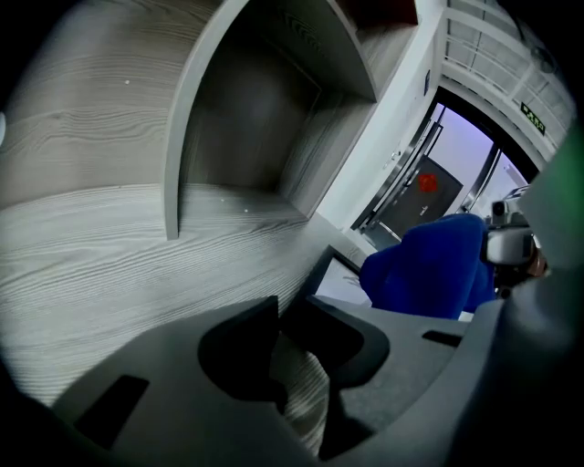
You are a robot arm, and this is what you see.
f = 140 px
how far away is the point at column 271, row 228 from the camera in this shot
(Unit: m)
0.206 m
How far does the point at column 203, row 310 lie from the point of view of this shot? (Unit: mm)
83 mm
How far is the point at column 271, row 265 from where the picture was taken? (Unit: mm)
148 mm
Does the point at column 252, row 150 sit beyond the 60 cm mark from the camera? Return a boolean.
False
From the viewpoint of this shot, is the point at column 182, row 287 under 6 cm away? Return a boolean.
False
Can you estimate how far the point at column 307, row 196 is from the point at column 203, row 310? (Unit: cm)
27.2 cm
